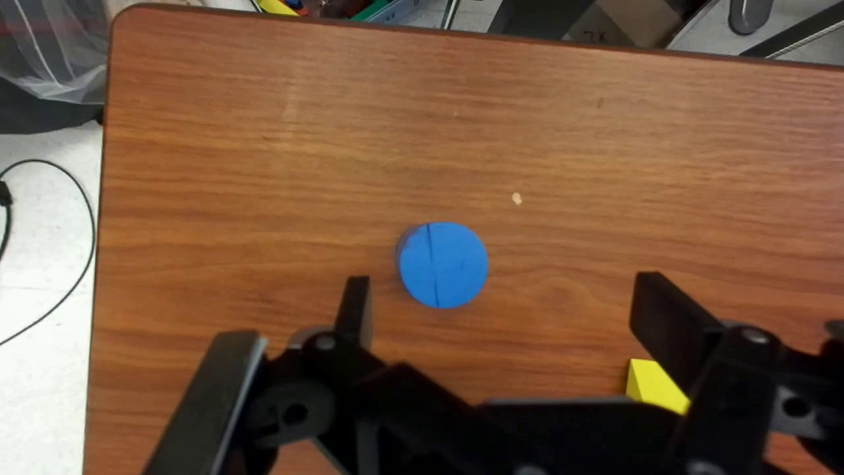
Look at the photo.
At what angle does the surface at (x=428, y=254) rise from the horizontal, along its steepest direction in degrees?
8 deg
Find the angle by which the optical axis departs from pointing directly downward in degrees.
4 deg
